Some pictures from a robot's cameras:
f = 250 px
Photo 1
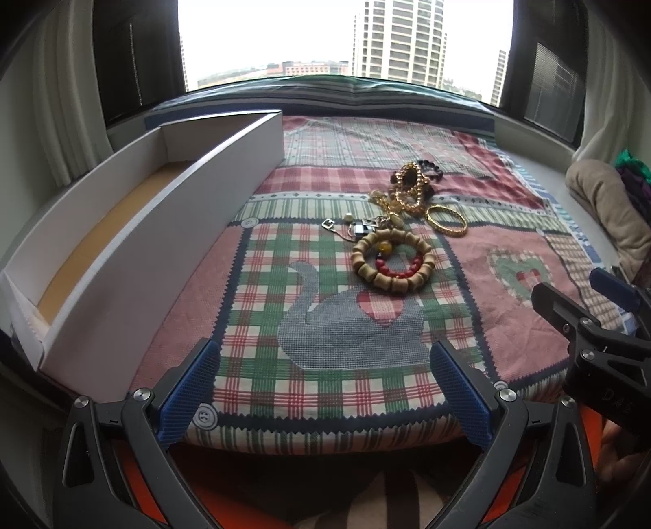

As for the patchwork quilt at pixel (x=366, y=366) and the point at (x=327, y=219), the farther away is the point at (x=327, y=219).
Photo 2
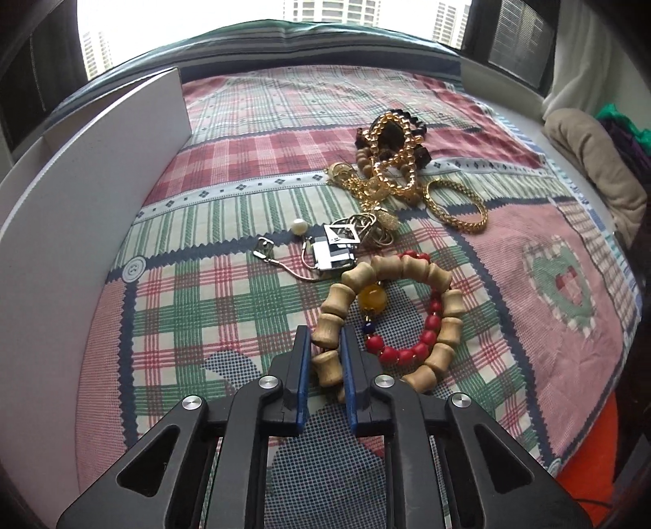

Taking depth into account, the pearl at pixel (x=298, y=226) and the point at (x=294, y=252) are 0.7 inches apart.
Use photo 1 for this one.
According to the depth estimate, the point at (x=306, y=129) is 22.4 inches from the camera.
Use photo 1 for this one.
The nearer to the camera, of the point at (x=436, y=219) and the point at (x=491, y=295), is the point at (x=491, y=295).
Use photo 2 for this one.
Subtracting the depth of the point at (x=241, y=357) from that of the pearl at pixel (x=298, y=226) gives 1.6 inches.
